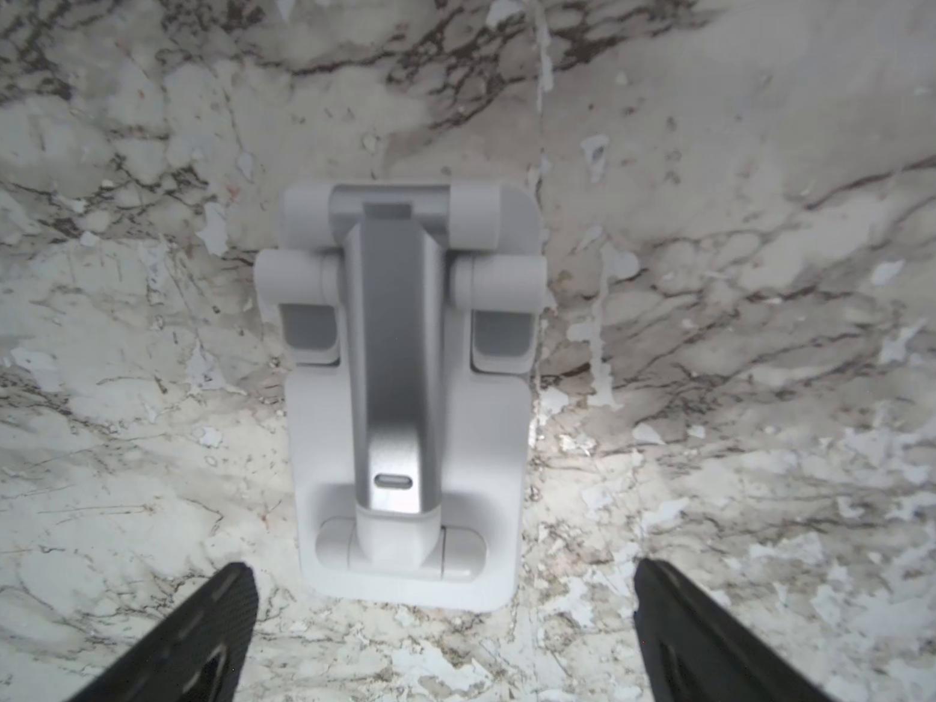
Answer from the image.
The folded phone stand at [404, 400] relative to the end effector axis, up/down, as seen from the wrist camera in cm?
Target offset 3.9 centimetres up.

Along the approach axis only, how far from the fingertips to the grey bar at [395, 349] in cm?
1.7 centimetres in the pointing direction.

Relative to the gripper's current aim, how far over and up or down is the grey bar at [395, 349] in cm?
Move 1.0 centimetres to the left and 5.0 centimetres up.

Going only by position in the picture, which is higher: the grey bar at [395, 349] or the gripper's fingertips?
The grey bar at [395, 349] is higher in the picture.

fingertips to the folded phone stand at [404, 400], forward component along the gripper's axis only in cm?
1.5 centimetres forward.

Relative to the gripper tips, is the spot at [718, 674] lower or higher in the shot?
In the shot, the spot at [718, 674] appears lower than the gripper tips.

